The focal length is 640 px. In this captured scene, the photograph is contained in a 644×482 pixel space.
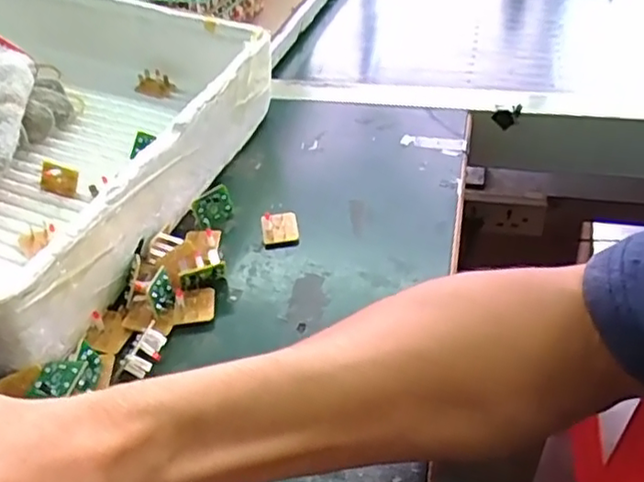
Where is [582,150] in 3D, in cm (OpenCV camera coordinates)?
(22.9, -7.9, 55.8)

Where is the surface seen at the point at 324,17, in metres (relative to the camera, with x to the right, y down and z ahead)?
(0.003, -0.271, 0.770)

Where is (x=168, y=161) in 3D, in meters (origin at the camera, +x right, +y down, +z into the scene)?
(-0.099, -0.051, 0.409)

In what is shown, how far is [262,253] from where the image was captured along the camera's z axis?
436 millimetres

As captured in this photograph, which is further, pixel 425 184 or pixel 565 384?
pixel 425 184

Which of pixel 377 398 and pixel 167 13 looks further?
pixel 167 13

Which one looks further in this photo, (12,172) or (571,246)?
(571,246)

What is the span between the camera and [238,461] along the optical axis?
0.655ft

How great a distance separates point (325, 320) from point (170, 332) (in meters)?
0.094

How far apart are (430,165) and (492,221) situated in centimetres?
38.0

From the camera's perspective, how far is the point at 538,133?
55.7 centimetres

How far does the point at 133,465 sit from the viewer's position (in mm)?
173

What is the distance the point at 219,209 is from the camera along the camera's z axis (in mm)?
461

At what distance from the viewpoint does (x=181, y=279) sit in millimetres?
397

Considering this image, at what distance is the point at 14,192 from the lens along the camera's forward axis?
45.2 cm

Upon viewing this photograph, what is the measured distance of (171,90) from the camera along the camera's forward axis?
0.557m

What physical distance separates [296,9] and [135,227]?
0.389 m

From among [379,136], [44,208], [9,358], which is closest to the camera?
[9,358]

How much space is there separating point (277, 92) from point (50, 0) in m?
0.213

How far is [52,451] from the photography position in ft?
0.509

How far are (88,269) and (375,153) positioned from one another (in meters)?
0.256

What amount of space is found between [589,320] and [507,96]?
34.4cm

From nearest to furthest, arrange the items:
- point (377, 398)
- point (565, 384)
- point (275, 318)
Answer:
point (377, 398)
point (565, 384)
point (275, 318)
